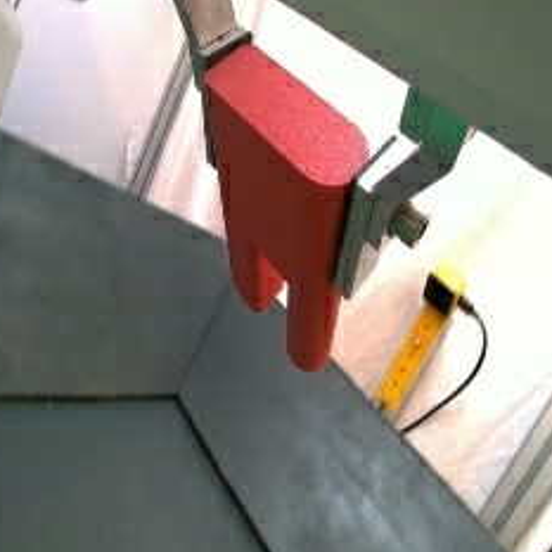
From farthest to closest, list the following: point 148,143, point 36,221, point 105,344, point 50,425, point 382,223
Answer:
point 148,143 > point 105,344 > point 36,221 > point 50,425 > point 382,223

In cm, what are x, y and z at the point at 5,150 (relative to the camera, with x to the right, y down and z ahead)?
(-28.4, -9.9, 37.6)

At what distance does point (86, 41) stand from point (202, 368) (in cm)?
69.9

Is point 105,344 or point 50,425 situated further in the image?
point 105,344

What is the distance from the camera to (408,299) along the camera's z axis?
1.951 feet

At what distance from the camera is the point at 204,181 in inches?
36.21

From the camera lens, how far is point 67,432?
37.5 centimetres

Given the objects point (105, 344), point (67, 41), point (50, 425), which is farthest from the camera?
point (67, 41)

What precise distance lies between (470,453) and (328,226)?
53.0cm

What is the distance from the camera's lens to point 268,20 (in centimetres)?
85.2

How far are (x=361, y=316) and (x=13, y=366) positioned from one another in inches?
19.13

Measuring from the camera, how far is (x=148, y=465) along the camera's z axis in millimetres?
411

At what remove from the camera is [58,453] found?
349 millimetres

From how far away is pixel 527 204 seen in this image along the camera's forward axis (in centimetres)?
54.0

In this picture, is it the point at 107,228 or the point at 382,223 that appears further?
the point at 107,228

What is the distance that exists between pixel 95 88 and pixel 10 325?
27.47 inches

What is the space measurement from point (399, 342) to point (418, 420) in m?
0.092

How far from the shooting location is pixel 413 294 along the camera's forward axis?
59.2 centimetres

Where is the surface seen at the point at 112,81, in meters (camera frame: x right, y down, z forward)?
(-0.417, -0.372, 0.928)

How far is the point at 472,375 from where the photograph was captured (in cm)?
51.2

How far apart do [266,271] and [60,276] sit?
0.336 m

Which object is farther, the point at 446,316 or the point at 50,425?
the point at 446,316

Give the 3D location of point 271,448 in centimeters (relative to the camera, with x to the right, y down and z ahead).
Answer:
(-0.6, 16.9, 48.1)
